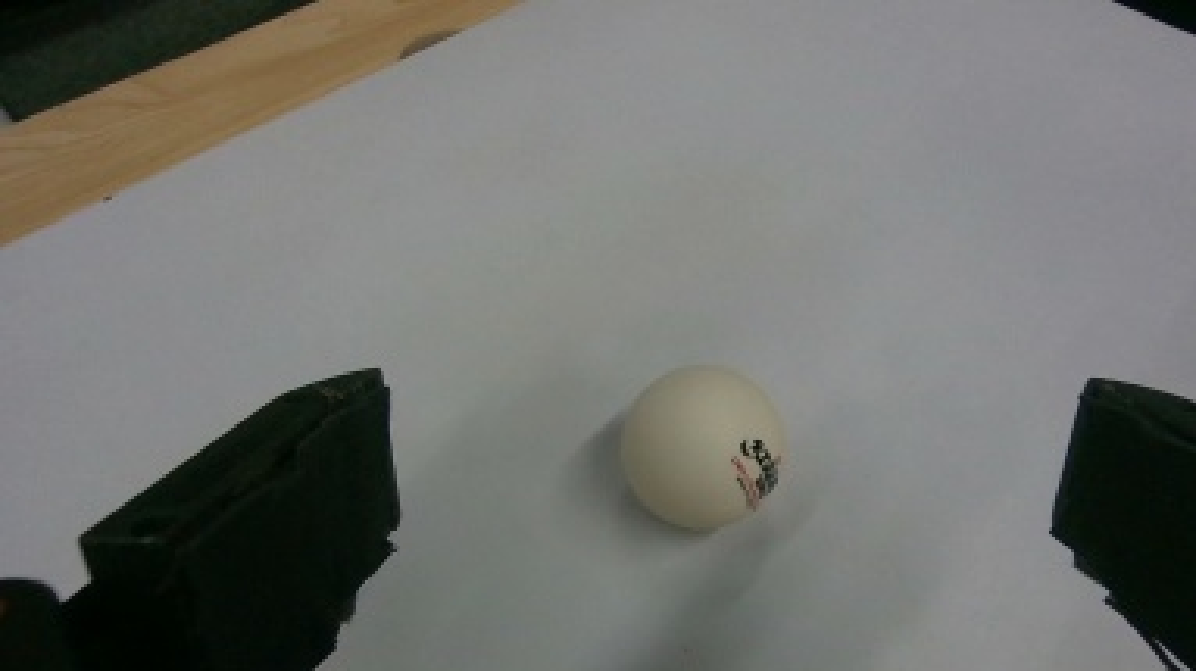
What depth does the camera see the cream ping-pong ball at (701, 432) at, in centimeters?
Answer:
15.2 cm
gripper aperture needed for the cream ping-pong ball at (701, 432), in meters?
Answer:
0.038 m
